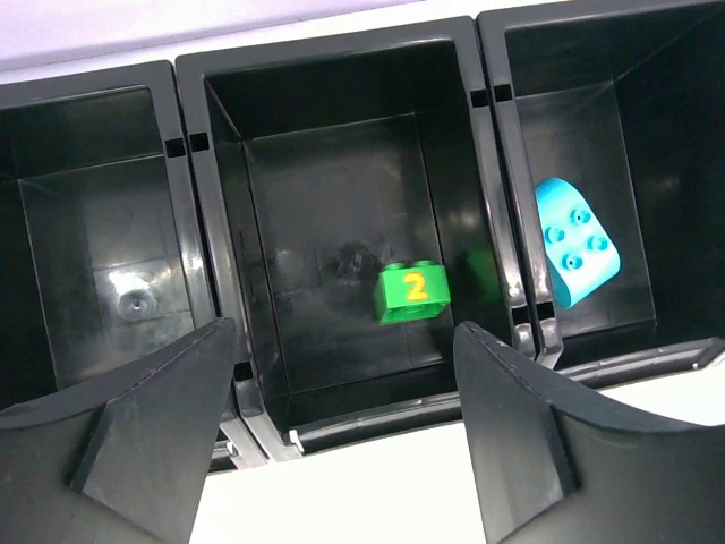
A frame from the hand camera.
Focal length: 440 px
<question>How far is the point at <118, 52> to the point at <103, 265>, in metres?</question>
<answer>0.121</answer>
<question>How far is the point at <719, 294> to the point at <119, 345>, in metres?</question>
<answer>0.306</answer>
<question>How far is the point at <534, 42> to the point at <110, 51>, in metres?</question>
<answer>0.224</answer>
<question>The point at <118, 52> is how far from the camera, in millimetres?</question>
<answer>247</answer>
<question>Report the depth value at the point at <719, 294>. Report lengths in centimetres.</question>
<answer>20.9</answer>
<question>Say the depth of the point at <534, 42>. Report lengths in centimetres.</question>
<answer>18.6</answer>
